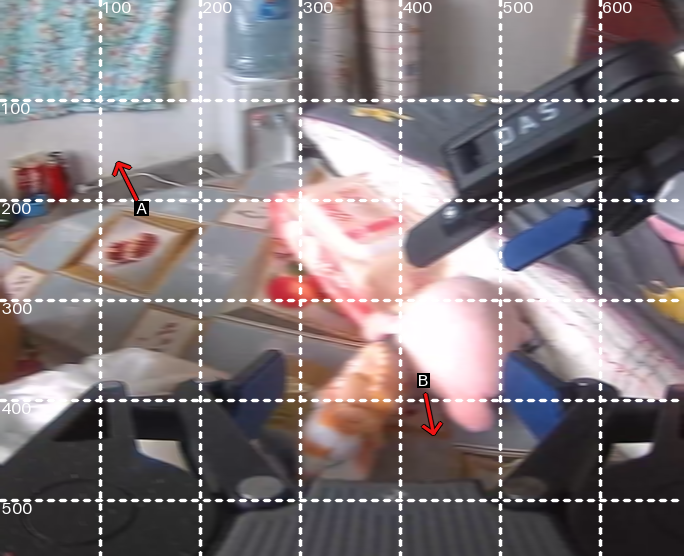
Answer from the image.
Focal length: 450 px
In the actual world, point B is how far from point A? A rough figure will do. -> I'd say 180 cm.
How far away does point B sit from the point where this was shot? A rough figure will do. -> Roughly 28 cm from the viewpoint.
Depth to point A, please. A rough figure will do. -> Close to 166 cm.
